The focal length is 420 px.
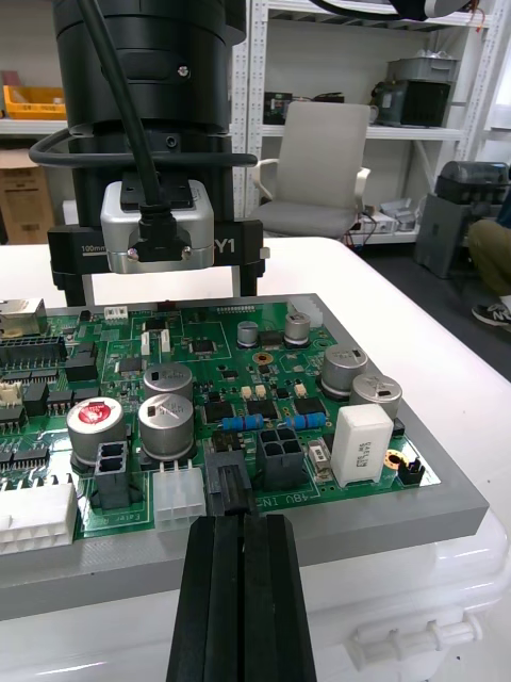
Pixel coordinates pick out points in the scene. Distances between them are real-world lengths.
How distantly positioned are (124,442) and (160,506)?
2.5 cm

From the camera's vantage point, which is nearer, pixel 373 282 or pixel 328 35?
pixel 373 282

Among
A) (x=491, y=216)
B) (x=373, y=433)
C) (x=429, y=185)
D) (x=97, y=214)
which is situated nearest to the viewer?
(x=373, y=433)

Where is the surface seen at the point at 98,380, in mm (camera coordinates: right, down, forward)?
(-65, 18, 176)

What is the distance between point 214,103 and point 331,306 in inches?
16.71

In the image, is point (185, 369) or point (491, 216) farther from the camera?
point (491, 216)

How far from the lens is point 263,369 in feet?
0.60

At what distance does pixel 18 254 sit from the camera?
74.2 centimetres

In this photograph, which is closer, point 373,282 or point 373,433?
point 373,433

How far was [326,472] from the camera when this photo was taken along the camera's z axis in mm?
131

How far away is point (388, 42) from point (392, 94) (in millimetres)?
453

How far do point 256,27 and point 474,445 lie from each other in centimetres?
259.1

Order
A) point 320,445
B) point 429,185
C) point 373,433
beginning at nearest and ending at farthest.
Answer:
1. point 373,433
2. point 320,445
3. point 429,185

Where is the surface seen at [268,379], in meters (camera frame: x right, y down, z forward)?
(0.007, 0.017, 0.177)

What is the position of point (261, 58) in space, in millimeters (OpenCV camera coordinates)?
(53, -1571, 2308)

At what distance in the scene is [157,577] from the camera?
109 mm

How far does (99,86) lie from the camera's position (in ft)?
0.57

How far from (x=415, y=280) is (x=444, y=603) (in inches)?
108.84

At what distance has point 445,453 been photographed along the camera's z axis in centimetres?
13.9

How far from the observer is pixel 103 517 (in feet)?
0.38

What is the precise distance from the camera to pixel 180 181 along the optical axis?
0.17m

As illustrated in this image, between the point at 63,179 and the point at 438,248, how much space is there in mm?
2429

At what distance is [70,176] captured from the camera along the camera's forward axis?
257.7cm
